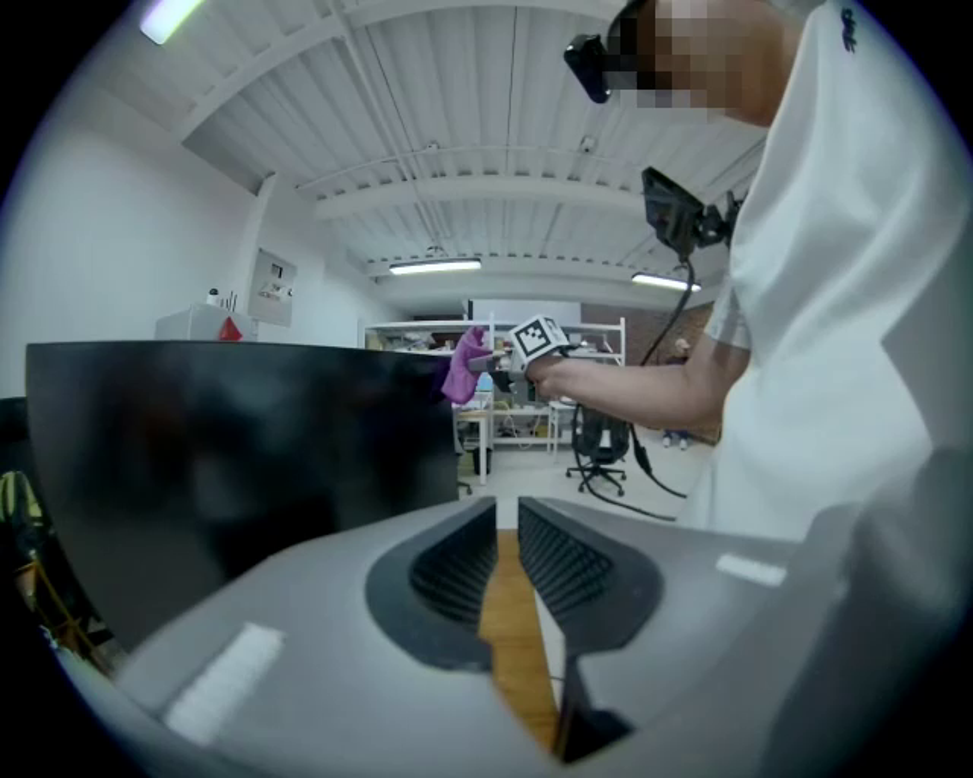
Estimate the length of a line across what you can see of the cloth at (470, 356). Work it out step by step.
Actual size ≈ 17.0 cm
Endpoints: (451, 400), (483, 329)
Size in pixels = √((483 - 451)² + (400 - 329)²) = 78 px
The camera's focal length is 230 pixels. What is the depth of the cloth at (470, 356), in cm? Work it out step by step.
Distance from the camera = focal length · actual size / size in pixels = 230 · 17.0 / 78 = 50.1 cm
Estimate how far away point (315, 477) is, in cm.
21.7
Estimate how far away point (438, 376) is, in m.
0.43
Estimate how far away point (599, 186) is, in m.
1.44
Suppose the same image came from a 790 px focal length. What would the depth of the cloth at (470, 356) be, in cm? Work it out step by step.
Distance from the camera = focal length · actual size / size in pixels = 790 · 17.0 / 78 = 172.2 cm
